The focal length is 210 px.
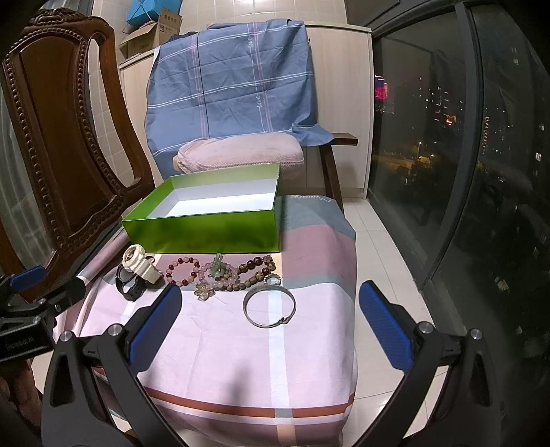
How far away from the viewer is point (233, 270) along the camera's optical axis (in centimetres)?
28.6

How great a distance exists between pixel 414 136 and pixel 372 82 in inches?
17.40

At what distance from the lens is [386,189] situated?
1.066 m

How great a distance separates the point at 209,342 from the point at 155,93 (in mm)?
1259

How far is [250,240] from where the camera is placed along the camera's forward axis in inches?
11.84

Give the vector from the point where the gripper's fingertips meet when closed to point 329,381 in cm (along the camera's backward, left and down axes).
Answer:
(-2.0, -5.2, 10.8)

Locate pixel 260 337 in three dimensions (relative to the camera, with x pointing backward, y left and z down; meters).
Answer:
(-0.199, 0.012, 0.119)

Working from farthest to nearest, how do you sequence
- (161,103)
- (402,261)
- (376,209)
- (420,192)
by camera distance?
(376,209) → (161,103) → (402,261) → (420,192)

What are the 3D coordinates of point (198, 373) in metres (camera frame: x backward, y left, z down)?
(-0.163, 0.073, 0.150)

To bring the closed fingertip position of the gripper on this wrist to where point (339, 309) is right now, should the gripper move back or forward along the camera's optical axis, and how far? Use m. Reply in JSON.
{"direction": "forward", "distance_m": 0.089}

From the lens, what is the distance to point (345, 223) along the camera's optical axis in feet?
1.266

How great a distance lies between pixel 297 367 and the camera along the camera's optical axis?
0.547 feet

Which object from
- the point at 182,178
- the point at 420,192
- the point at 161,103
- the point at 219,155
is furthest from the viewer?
the point at 161,103

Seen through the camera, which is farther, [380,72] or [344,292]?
[380,72]

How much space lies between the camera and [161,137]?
94.3 cm

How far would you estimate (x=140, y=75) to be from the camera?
35.55 inches

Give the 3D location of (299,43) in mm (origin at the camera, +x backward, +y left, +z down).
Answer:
(-794, -143, -936)

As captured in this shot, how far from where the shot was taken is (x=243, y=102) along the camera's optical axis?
978mm

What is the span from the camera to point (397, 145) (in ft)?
2.900

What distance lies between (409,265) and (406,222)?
208 mm

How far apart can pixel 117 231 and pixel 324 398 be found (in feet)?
1.435

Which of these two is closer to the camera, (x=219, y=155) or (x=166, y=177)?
(x=219, y=155)

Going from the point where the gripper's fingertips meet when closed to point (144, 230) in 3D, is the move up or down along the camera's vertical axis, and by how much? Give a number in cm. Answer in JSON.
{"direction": "up", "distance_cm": 2.5}

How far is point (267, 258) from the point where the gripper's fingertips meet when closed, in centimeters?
16.4

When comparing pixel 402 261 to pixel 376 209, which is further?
pixel 376 209

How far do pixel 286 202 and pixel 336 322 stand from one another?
274 millimetres

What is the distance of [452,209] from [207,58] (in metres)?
1.294
